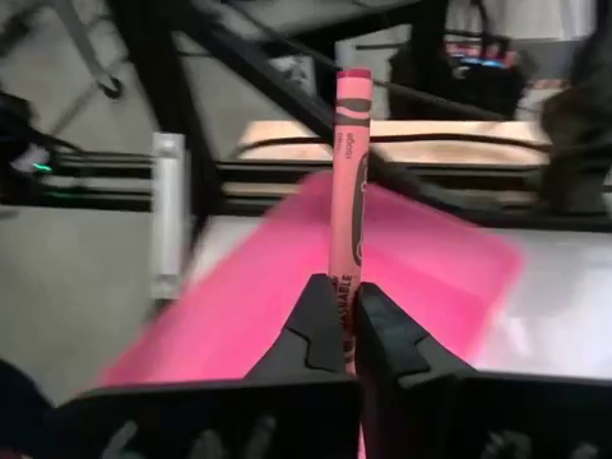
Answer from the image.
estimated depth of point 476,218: 410mm
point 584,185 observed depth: 354mm
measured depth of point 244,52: 313mm
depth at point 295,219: 411mm
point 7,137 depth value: 403mm
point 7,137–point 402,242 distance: 397mm
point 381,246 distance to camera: 382mm
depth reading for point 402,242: 374mm
